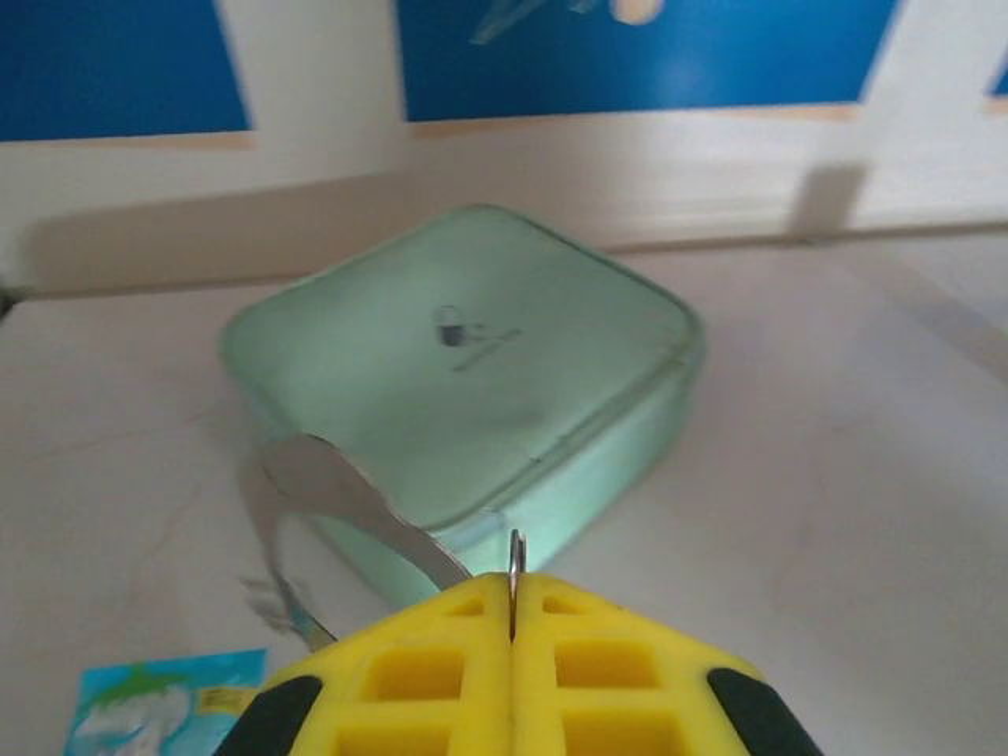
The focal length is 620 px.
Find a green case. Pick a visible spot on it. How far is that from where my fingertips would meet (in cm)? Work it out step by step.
Where the fingertips would meet: at (515, 607), depth ≈ 9.4 cm
Green case: at (473, 378), depth ≈ 36.2 cm
Forward = object depth − fingertip depth = 36.2 − 9.4 = 26.8 cm
Right of the fingertips ≈ -2.0 cm
Down from the fingertips ≈ -3.4 cm
Distance = √(forward² + right² + down²) = √(26.8² + (-2.0)² + (-3.4)²) = 27.1 cm
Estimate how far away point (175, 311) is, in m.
0.54
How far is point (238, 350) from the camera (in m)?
0.37
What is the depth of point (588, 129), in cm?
54.8
